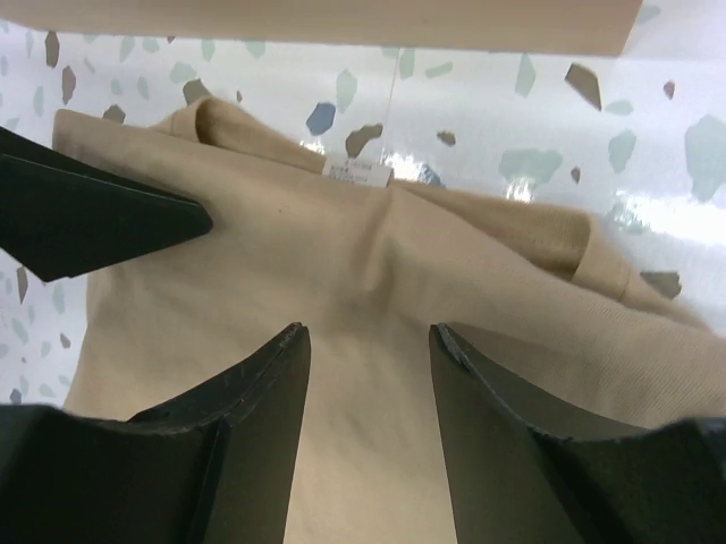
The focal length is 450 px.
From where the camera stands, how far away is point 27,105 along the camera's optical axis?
0.885 ft

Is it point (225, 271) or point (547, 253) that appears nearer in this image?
point (547, 253)

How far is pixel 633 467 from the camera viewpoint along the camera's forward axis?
0.132 ft

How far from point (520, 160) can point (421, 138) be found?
0.040 m

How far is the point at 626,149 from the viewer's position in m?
0.154

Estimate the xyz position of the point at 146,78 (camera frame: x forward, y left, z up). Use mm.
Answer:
(231, 118, 105)

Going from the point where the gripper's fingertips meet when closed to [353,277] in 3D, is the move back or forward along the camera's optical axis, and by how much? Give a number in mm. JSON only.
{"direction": "forward", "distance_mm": 20}

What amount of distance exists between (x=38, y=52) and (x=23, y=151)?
6.37 inches

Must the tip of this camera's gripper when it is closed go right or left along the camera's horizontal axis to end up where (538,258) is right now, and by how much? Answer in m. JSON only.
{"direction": "right", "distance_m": 0.062}

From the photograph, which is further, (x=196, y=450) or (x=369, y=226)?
(x=369, y=226)

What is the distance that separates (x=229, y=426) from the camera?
68 mm

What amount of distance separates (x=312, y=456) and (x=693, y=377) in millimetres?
149

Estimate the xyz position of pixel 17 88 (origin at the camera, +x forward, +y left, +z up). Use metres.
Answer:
(0.271, 0.217, 0.117)

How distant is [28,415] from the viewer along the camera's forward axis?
34 mm

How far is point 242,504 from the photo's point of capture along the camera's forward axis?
0.245 feet

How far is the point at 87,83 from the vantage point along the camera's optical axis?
0.813ft

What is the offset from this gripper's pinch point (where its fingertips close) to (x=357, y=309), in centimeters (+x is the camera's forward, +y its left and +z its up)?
(2.5, 0.4, 0.6)

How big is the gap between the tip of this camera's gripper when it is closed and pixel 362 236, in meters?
0.037

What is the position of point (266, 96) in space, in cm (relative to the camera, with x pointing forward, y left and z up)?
(20.6, 4.9, 8.4)

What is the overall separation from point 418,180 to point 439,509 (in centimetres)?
13.3

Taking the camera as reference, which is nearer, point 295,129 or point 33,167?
point 33,167

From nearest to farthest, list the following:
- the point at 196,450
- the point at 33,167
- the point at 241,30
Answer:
1. the point at 196,450
2. the point at 33,167
3. the point at 241,30

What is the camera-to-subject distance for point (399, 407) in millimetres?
180

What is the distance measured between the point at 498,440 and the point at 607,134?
0.428ft

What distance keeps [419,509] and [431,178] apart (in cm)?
13.5

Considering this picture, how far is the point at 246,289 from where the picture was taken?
19.4 cm

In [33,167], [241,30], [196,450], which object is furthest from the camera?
[241,30]
